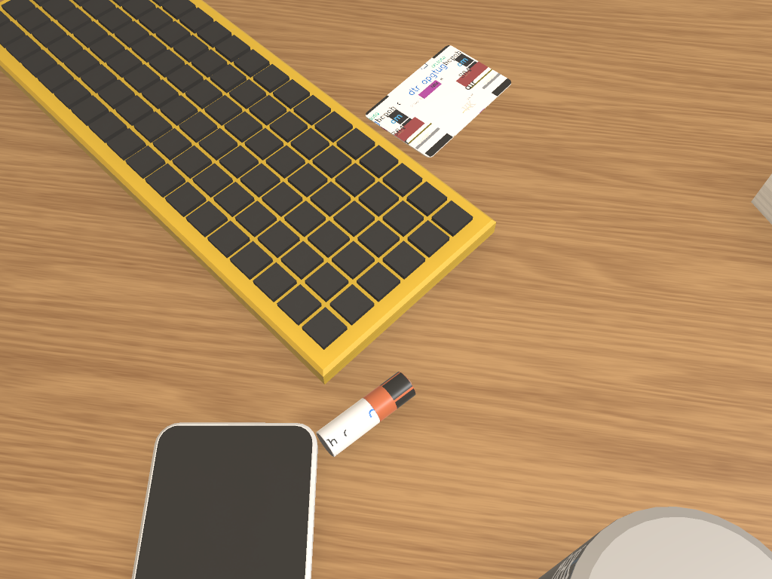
If I'm looking through this camera, how far away is the battery at <366, 414>? No need to be exact. Tell me briefly.
Answer:
Approximately 331 millimetres.
200 millimetres — is the spot at pixel <277, 295> closer than that to the camera?
Answer:
No
Of the card at <438, 100> and the spot at pixel <657, 502>, which one is farther from the camera? Answer in a sentence.
Answer:
That's the card at <438, 100>.
I need the actual distance from the card at <438, 100> to the spot at pixel <362, 369>, not the on-screen one. No need to be exact. Tell me briefly.
Answer:
roughly 192 millimetres
